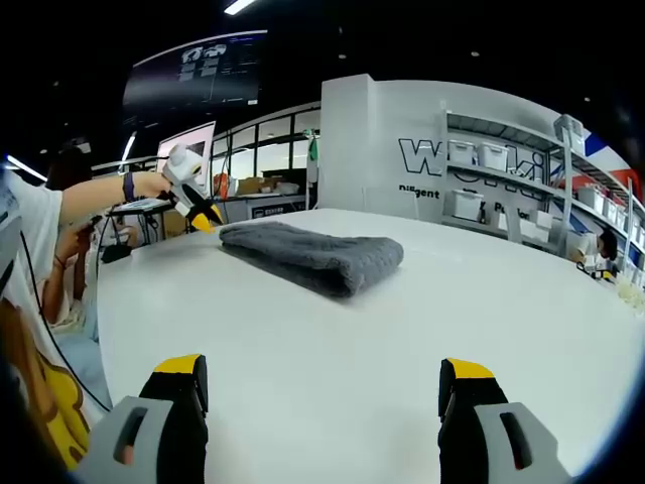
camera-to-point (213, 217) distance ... 0.45 meters
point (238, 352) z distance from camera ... 0.17 meters
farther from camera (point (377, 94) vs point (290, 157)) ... Point (290, 157)
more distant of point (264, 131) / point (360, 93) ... Point (264, 131)
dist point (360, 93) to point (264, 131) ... 2.48 meters
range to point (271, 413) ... 0.12 meters
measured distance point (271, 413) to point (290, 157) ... 4.11 meters
